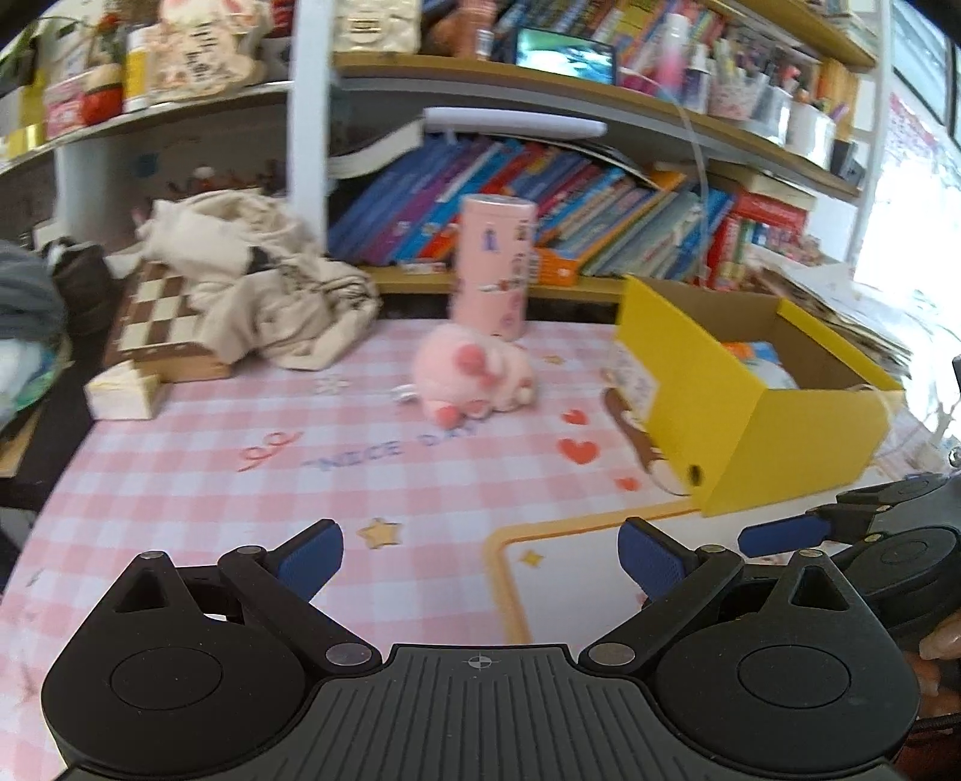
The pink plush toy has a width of 0.10 m.
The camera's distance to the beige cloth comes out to 0.42 m.
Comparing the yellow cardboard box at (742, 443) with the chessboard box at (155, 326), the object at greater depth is the chessboard box.
